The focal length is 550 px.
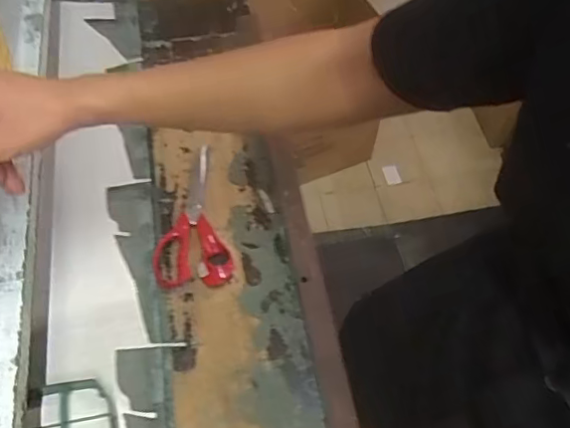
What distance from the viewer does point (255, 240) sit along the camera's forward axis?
2.159ft

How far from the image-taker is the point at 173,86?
45.9cm

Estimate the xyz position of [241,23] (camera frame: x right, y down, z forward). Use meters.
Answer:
(-0.067, -0.294, 0.856)

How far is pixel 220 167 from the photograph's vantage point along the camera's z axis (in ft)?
2.33

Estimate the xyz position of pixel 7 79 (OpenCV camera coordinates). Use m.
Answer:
(-0.220, -0.107, 0.443)

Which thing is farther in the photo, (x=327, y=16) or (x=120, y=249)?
(x=327, y=16)

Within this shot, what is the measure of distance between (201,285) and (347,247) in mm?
1154

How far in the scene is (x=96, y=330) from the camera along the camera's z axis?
57.9 centimetres

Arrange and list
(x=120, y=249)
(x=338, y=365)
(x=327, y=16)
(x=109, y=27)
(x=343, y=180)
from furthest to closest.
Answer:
(x=343, y=180) > (x=327, y=16) > (x=109, y=27) > (x=120, y=249) > (x=338, y=365)

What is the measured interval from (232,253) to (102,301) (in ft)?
0.49

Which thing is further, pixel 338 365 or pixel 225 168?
pixel 225 168

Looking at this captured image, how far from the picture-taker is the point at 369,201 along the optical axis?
6.506ft

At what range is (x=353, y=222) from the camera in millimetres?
1944

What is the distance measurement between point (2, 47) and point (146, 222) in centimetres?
25.0

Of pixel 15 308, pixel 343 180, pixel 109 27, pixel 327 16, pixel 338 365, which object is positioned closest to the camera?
pixel 15 308

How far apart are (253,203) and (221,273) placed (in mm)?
114

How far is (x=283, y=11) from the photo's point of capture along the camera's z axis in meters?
1.68

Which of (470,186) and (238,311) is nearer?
(238,311)

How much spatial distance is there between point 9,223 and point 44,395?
0.550ft

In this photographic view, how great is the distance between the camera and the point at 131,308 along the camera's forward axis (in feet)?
1.97

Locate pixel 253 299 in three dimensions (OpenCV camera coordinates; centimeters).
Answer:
(-3.5, 9.5, 61.8)

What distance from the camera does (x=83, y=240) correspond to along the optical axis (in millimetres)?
629

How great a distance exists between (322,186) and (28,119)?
1.54m
